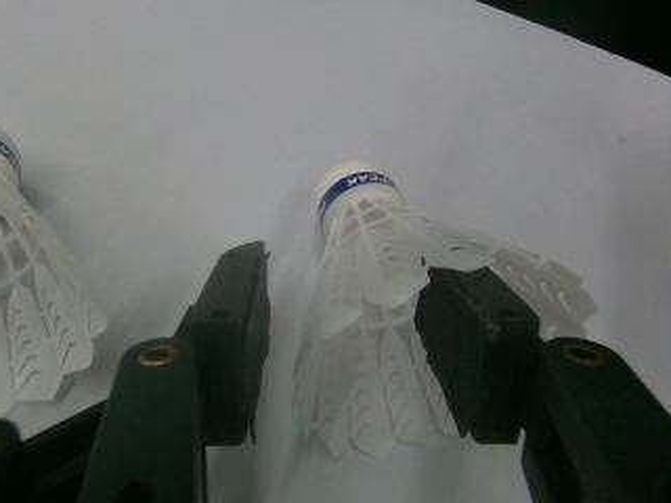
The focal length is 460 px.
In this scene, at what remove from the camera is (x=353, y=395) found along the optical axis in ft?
0.397

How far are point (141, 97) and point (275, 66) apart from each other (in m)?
0.060

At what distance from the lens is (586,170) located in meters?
0.202

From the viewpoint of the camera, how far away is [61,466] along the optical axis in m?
0.060

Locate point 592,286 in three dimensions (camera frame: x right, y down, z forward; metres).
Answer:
(0.088, 0.012, 0.164)

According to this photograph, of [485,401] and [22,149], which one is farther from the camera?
[22,149]

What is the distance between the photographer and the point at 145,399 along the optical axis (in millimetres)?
59

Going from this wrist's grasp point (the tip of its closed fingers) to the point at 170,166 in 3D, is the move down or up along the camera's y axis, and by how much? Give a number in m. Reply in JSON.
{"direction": "up", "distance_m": 0.036}

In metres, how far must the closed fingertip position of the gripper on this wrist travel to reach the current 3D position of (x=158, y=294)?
0.051

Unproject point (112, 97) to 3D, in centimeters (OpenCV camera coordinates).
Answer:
(-8.3, -5.7, 16.3)

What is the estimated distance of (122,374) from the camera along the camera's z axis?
0.063 meters

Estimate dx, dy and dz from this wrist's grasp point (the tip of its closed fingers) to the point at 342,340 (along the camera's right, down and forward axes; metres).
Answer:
(0.001, 0.018, 0.015)

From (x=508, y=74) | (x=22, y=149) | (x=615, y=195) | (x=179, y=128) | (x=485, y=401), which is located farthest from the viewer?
(x=508, y=74)

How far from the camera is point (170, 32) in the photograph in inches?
7.62

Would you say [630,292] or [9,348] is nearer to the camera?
[9,348]

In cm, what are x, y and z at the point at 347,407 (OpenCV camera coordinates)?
(0.3, 4.1, 11.9)

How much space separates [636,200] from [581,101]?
2.47 inches

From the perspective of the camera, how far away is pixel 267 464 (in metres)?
0.106

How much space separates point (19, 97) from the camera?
15.2 centimetres

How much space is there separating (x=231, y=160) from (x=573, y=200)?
0.443 feet

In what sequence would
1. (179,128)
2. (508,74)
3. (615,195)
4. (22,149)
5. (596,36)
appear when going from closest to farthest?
(22,149)
(179,128)
(615,195)
(508,74)
(596,36)

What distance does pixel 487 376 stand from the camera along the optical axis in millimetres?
73

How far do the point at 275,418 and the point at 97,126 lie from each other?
0.382 feet

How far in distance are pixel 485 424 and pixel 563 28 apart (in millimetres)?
277

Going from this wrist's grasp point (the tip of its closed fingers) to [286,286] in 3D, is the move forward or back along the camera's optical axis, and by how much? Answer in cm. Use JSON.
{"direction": "forward", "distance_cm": 2.1}

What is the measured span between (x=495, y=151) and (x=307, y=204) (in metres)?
0.090

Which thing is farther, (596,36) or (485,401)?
(596,36)
